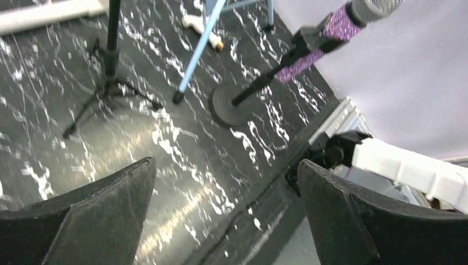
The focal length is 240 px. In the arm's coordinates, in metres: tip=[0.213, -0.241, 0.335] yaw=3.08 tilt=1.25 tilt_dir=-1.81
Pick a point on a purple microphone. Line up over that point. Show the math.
Purple microphone: at (360, 12)
Where the gripper would land: (142, 196)
Error right in the image ~ 0.175 m
Error up in the image ~ 0.200 m
Image right, in the arm's axes = (cos(yaw), sin(yaw)) = (cos(3.08), sin(3.08)) = (-0.998, 0.062)
Image up, in the arm's axes = (-sin(yaw), cos(yaw)) = (-0.062, -0.998)
Move = error right * image right + error up * image up = 0.175 * (-0.998, 0.062) + 0.200 * (-0.062, -0.998) = (-0.187, -0.189) m
New position = tip + move = (0.213, -0.241) + (-0.187, -0.189) = (0.026, -0.430) m
Distance to move = sqrt((-0.187)**2 + (-0.189)**2) = 0.266 m
Already lined up (within 0.02 m)? 0.266 >= 0.02, so no
